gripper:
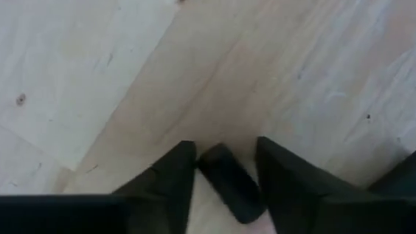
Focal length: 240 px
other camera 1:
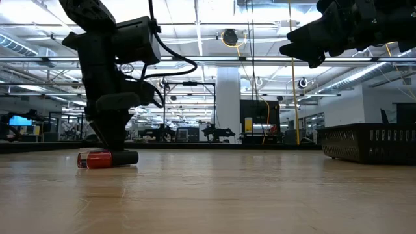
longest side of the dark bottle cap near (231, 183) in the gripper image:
1.3 inches.
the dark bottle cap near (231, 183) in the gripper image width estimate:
0.6 inches.
